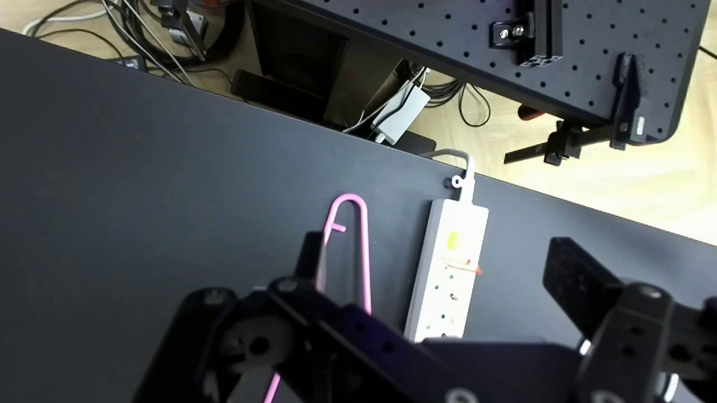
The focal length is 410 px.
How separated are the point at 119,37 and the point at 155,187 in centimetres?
120.3

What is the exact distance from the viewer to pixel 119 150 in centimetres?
40.1

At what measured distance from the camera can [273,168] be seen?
0.425m

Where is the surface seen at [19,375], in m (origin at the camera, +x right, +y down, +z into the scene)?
(-0.321, 0.162, 0.387)

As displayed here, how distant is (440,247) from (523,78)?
0.748 feet

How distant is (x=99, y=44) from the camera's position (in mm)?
1316

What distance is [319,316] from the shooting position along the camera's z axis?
0.316ft

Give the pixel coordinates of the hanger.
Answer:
(364, 252)

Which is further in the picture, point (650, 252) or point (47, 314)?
point (650, 252)

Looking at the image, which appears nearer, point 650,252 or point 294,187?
point 294,187

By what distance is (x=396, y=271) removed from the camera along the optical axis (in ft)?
1.473

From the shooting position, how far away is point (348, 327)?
91 millimetres

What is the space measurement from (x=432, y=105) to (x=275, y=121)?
1041 mm

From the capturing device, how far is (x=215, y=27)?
1277mm

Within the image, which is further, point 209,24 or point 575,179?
point 575,179

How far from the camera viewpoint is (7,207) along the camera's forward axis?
1.265ft

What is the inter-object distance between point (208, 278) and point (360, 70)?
1.546ft

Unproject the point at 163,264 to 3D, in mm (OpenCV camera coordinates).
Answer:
(-195, 60, 407)
